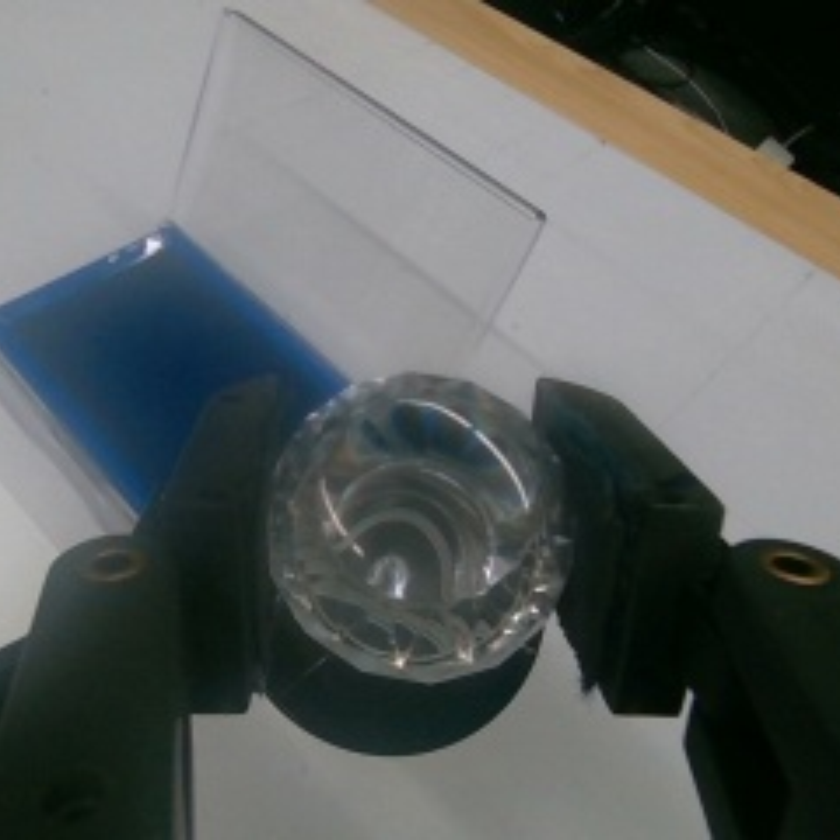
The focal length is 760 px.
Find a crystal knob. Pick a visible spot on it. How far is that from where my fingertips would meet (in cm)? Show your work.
Where the fingertips would meet: pixel (404, 478), depth ≈ 11.2 cm
Crystal knob: pixel (414, 544), depth ≈ 8.9 cm
Ahead = object depth − fingertip depth = 8.9 − 11.2 = -2.3 cm
Right of the fingertips ≈ -0.1 cm
Down from the fingertips ≈ 0.6 cm
Distance = √(ahead² + right² + down²) = √((-2.3)² + (-0.1)² + 0.6²) = 2.4 cm
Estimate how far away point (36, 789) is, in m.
0.049
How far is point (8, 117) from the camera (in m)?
0.358
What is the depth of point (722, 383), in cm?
29.8
